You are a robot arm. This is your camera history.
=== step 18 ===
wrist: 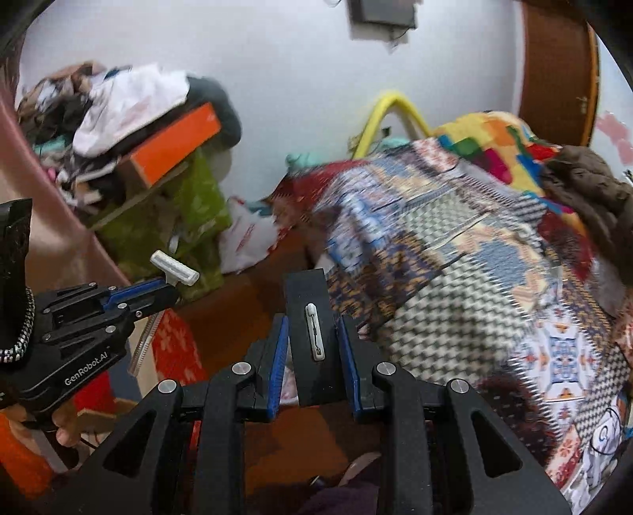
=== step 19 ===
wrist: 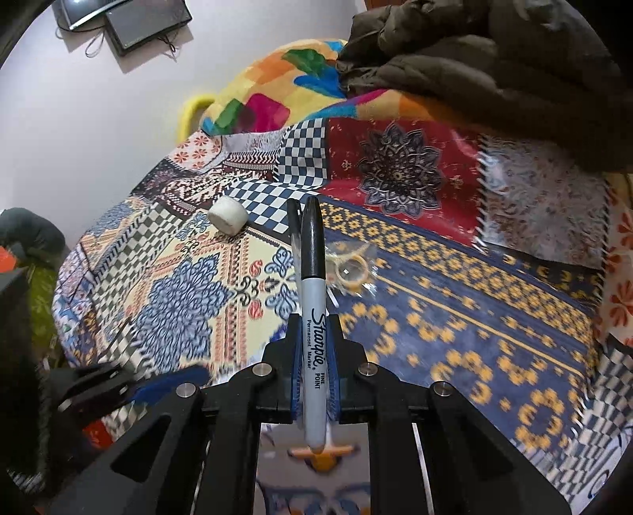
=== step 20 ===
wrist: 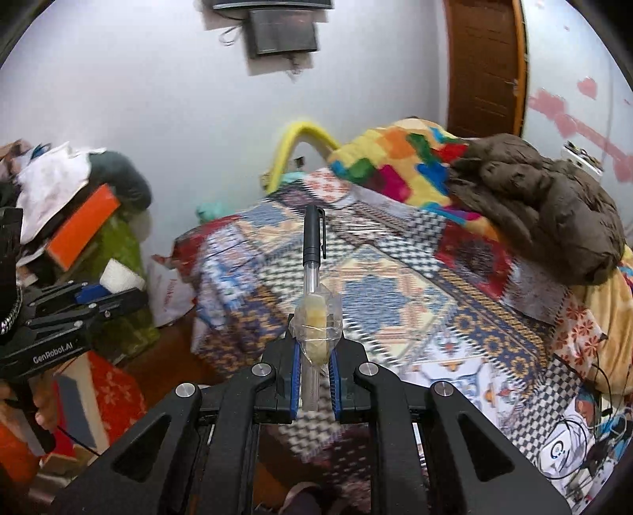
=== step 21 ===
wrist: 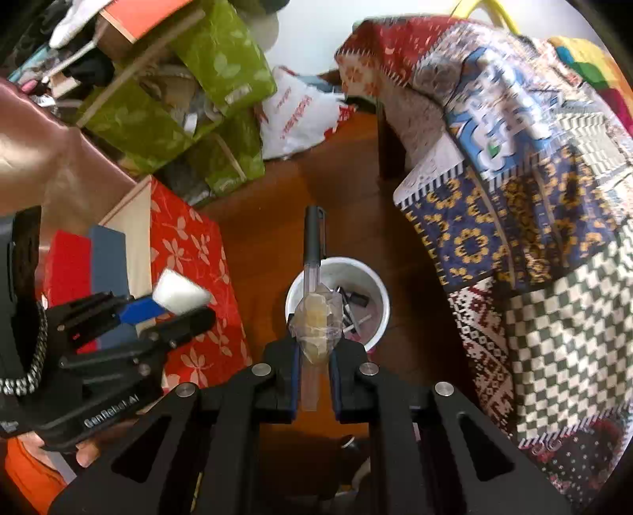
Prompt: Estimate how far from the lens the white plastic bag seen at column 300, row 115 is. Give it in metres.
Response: 0.662 m

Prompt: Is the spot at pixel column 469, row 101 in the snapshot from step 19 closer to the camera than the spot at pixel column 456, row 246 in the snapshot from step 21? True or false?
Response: true

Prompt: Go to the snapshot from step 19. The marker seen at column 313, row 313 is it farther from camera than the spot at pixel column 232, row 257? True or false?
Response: false

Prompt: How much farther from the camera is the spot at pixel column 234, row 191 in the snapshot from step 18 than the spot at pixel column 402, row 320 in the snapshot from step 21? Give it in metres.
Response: 0.622 m

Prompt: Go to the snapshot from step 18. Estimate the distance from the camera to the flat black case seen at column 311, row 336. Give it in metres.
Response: 0.117 m

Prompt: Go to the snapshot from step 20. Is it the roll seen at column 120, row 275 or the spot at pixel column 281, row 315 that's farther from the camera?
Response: the spot at pixel column 281, row 315

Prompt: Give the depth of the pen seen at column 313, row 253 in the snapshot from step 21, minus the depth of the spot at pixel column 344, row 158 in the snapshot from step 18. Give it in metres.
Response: -1.170 m

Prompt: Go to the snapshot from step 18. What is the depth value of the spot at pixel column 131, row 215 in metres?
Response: 0.548 m

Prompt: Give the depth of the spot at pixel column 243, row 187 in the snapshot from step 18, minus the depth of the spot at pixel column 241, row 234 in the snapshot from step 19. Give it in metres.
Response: 0.944 m

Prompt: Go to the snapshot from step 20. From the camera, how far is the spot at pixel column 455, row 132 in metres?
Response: 2.149 m

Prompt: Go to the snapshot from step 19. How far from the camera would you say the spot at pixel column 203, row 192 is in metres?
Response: 0.341 m

